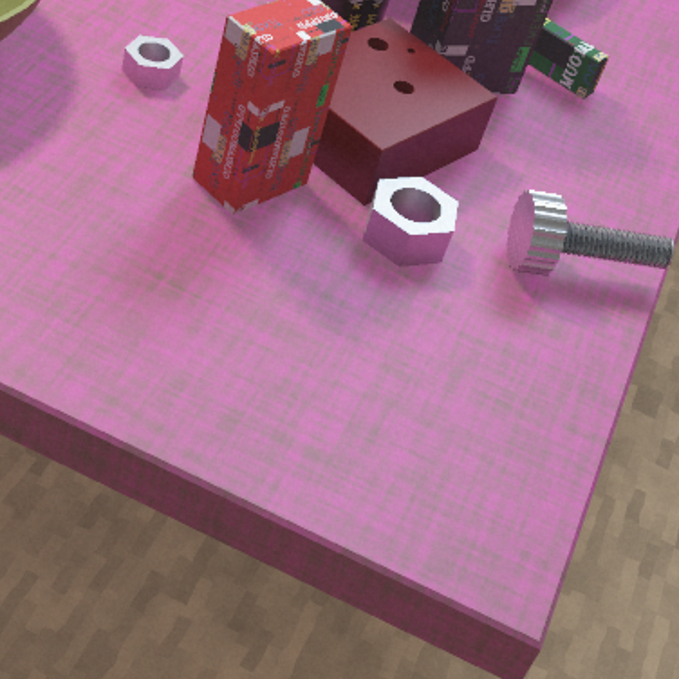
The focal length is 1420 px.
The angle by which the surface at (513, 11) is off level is 90°.
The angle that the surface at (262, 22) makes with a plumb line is 90°.
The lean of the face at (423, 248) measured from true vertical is 0°.
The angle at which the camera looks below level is 44°.
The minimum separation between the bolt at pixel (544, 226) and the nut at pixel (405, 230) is 3 cm.
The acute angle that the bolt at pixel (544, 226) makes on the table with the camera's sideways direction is 2°.
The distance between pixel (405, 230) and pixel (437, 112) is 8 cm.
